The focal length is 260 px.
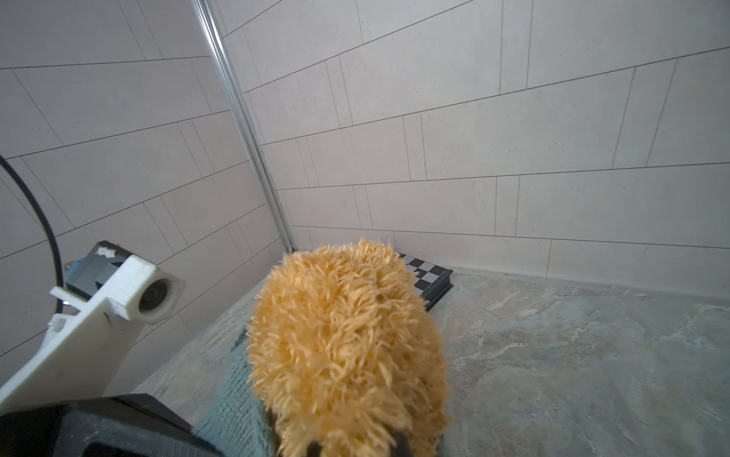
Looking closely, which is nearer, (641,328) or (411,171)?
(641,328)

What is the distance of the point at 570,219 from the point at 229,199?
80.4 centimetres

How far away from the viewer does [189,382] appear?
1.561 ft

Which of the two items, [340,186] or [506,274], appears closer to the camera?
[506,274]

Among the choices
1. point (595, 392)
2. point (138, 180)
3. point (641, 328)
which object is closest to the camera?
point (595, 392)

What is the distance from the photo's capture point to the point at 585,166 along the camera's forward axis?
455 mm

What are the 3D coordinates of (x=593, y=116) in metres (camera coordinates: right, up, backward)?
(0.344, 0.156, -0.426)

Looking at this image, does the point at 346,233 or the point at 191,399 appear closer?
the point at 191,399

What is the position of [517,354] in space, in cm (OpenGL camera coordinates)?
(23.5, -18.5, -40.4)

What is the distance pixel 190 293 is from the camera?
64.8 cm

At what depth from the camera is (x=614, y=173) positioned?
442 millimetres

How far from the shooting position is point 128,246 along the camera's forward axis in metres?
0.545

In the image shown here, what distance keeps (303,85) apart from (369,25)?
0.650ft

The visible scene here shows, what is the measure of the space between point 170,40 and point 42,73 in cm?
25.4

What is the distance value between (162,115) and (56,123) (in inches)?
7.02

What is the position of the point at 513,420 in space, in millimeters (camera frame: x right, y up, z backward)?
(191, -231, -329)

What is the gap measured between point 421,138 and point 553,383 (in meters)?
0.447

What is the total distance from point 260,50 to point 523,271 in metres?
0.776

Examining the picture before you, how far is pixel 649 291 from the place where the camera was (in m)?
0.466

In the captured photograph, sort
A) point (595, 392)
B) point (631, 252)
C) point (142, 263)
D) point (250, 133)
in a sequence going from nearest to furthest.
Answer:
point (142, 263), point (595, 392), point (631, 252), point (250, 133)

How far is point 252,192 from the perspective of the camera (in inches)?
31.30

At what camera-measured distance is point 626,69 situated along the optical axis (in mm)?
392

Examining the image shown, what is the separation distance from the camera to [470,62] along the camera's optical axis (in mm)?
469
